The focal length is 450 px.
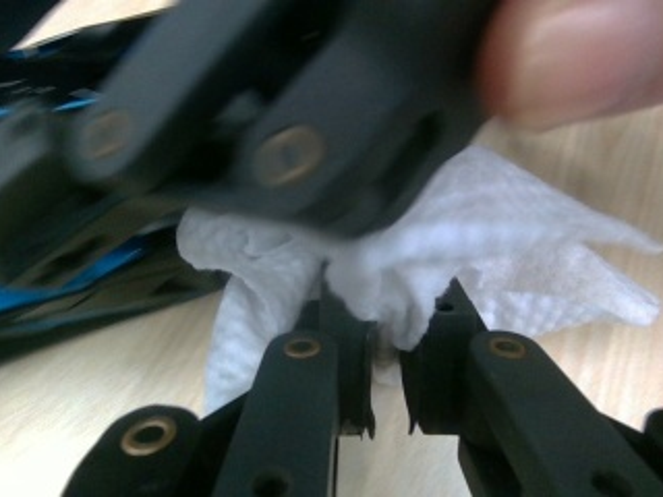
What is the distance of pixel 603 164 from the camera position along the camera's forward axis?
0.156m

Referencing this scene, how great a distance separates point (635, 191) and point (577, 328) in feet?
0.201

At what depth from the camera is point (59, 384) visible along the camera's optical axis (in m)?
0.096

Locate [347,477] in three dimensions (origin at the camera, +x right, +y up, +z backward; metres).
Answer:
(0.004, -0.051, -0.100)

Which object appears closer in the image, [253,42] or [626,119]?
[253,42]

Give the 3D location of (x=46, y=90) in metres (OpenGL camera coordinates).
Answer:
(-0.054, 0.030, -0.085)

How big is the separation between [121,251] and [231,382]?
1.26 inches

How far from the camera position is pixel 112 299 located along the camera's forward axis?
9.0 cm

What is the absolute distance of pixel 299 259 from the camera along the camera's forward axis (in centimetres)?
7.9

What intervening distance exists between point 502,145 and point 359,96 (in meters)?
0.129

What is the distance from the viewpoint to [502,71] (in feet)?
0.119

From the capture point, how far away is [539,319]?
105mm

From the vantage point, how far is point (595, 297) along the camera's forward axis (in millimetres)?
107

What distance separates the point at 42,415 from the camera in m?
0.093

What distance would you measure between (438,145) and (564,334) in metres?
0.105

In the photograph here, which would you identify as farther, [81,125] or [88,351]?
[88,351]

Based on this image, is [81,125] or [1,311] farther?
[1,311]

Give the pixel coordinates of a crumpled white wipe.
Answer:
(475, 243)
